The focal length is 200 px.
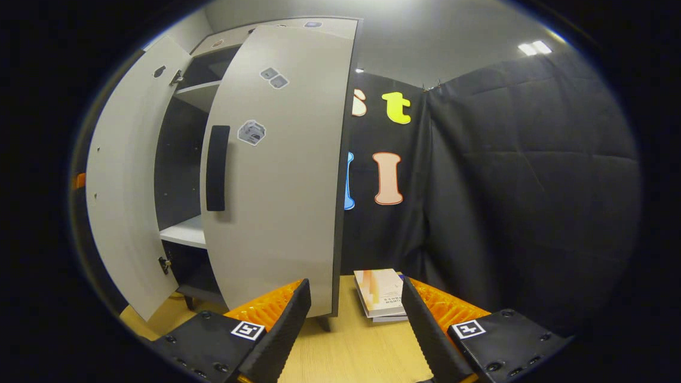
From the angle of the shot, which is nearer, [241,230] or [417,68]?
[241,230]

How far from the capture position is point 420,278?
3.299ft

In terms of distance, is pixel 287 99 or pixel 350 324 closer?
pixel 287 99

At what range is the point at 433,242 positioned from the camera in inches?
37.31

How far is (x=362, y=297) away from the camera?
1.712 ft

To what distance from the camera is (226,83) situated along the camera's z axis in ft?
0.820

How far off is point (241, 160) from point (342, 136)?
183 millimetres

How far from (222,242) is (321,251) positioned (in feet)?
0.624

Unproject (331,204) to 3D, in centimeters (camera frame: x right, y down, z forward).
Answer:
(-1.6, 2.7, 34.3)

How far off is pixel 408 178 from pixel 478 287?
77.8 cm

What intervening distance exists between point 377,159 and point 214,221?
2.827ft

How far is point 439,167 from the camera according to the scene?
96.6 cm

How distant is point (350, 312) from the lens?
549 millimetres

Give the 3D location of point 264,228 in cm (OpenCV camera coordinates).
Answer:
(-13.2, 7.1, 30.7)

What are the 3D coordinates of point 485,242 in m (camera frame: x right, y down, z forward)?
(0.653, 0.253, 0.647)

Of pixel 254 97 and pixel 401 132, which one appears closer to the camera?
pixel 254 97

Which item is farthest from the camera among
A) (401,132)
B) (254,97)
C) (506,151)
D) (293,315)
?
(401,132)

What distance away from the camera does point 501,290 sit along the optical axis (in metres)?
0.500

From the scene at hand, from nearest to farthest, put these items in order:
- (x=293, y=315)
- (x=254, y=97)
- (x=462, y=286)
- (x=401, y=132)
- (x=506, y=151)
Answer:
(x=293, y=315), (x=254, y=97), (x=506, y=151), (x=462, y=286), (x=401, y=132)

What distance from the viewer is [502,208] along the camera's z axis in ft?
1.931

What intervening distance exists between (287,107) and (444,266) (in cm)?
106.3

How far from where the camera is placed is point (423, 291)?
0.112 m

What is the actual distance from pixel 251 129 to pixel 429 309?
34.5cm
